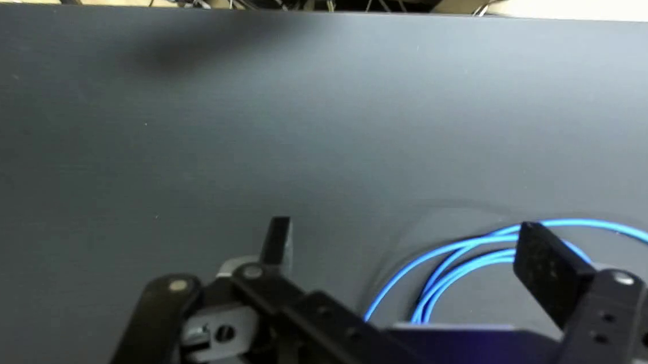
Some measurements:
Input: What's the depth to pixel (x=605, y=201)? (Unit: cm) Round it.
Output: roughly 43 cm
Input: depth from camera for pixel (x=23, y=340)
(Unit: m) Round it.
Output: roughly 0.49 m
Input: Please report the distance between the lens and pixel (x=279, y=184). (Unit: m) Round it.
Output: roughly 0.44 m
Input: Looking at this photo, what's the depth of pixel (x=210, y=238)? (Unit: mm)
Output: roughly 451 mm
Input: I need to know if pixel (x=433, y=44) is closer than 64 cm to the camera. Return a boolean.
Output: true
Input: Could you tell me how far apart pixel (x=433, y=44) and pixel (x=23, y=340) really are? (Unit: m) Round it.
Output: roughly 0.56 m
